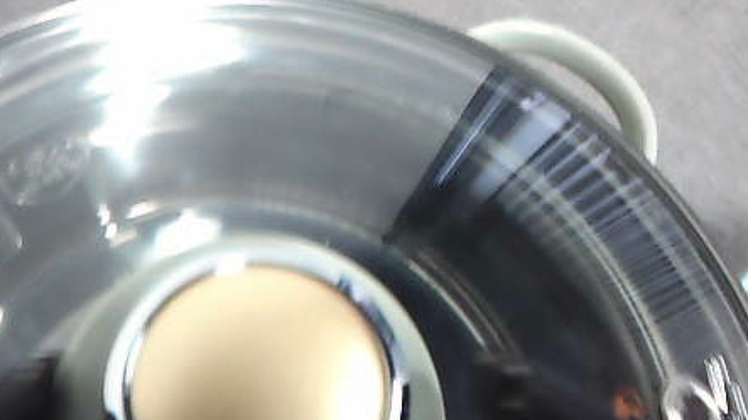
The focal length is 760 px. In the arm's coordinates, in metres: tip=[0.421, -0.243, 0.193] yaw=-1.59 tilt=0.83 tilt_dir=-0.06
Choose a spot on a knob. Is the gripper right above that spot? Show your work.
Knob: pixel (259, 395)
Spot straight below the gripper: (270, 373)
Offset right in the picture ≈ -0.002 m
Offset up in the picture ≈ -0.007 m
Picture right, in the arm's axes = (cos(yaw), sin(yaw)) = (cos(-1.59), sin(-1.59)) = (-0.019, -1.000)
Picture up, in the arm's axes = (-sin(yaw), cos(yaw)) = (1.000, -0.019)
Move = offset right × picture right + offset up × picture up = -0.002 × (-0.019, -1.000) + (-0.007) × (1.000, -0.019) = (-0.007, 0.002) m
Target = tip + move = (0.421, -0.243) + (-0.007, 0.002) = (0.414, -0.241) m
Length of the move = √((-0.007)² + 0.002²) = 0.007 m
Lined up (within 0.02 m)? 0.007 < 0.02, so yes
